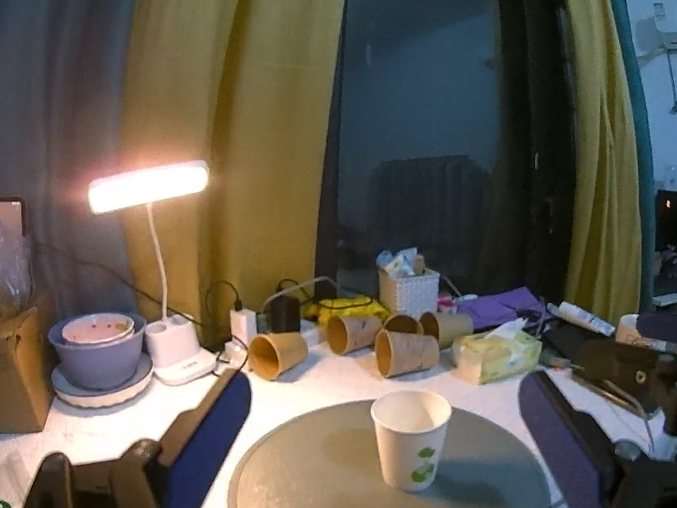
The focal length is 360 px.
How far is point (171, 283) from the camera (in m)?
0.506
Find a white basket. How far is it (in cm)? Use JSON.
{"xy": [412, 296], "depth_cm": 70.0}
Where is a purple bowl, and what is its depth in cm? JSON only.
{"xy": [101, 365], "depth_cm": 36.1}
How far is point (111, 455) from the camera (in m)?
0.277
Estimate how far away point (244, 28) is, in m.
0.465
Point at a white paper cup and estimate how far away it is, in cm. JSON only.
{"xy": [412, 421], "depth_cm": 33.8}
